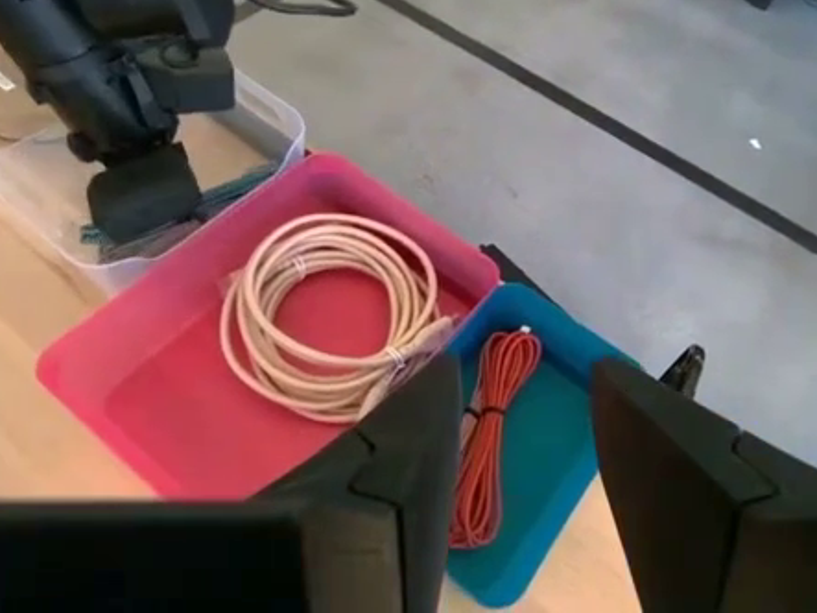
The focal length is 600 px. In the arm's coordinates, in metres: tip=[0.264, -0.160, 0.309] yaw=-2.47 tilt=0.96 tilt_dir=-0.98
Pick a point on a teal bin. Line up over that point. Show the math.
Teal bin: pixel (561, 447)
Where the gripper would land: (436, 591)
Offset right in the picture ~ 0.089 m
Offset up in the picture ~ 0.096 m
Picture right, in the arm's axes = (cos(yaw), sin(yaw)) = (cos(-2.47), sin(-2.47)) = (-0.783, -0.622)
Picture up, in the arm's axes = (-sin(yaw), cos(yaw)) = (0.622, -0.783)
Move = offset right * picture right + offset up * picture up = 0.089 * (-0.783, -0.622) + 0.096 * (0.622, -0.783) = (-0.010, -0.131) m
Goal = tip + move = (0.264, -0.160) + (-0.010, -0.131) = (0.254, -0.291) m
Length of the move = sqrt((-0.010)**2 + (-0.131)**2) = 0.131 m
Lined up already (within 0.02 m)? 0.131 >= 0.02, so no
